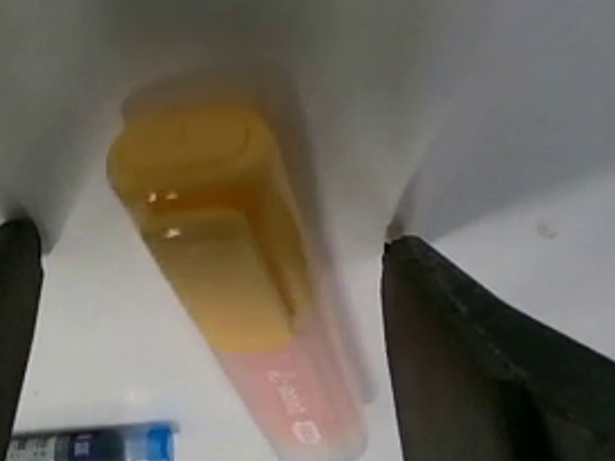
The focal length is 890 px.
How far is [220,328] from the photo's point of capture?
0.141 meters

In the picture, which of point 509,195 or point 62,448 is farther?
point 62,448

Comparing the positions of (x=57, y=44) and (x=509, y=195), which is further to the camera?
(x=509, y=195)

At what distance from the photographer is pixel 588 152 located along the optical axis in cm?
13.8

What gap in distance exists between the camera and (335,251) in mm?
158

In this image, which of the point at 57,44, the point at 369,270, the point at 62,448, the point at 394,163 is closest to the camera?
the point at 57,44

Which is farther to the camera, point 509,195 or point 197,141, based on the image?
point 509,195

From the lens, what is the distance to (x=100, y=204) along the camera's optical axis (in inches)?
5.57

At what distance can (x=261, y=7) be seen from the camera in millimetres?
108

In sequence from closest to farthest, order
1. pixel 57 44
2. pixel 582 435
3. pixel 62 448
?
pixel 582 435 → pixel 57 44 → pixel 62 448

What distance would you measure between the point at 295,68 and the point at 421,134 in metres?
0.024

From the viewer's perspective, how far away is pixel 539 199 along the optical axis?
148 mm

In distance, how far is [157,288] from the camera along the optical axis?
0.543 ft

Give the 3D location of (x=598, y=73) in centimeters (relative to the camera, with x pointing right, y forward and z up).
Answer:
(4.0, 12.3, 2.2)

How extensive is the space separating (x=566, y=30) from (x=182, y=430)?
15.1 centimetres

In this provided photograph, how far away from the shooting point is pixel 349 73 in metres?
0.119

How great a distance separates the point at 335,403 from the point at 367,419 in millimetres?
52

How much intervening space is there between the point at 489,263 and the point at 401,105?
0.163 feet

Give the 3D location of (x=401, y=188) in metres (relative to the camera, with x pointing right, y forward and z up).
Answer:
(0.015, 0.143, 0.007)

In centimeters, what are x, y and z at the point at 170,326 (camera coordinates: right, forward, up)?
(-2.8, 17.9, -1.9)

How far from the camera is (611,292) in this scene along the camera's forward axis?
178mm

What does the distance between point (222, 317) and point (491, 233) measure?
0.164ft

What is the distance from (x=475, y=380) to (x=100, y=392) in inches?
5.33
